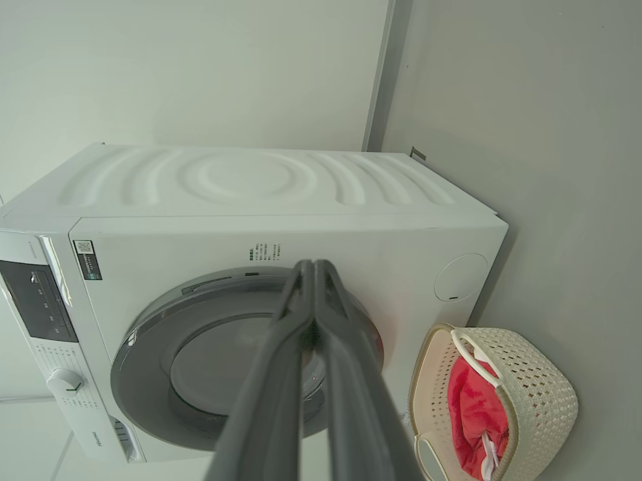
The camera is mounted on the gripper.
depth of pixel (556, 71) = 53.1 centimetres.
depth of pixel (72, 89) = 79.7 centimetres.
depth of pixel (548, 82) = 54.0 centimetres.
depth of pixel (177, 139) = 90.1 centimetres.
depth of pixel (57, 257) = 40.6 centimetres.
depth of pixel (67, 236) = 39.7 centimetres.
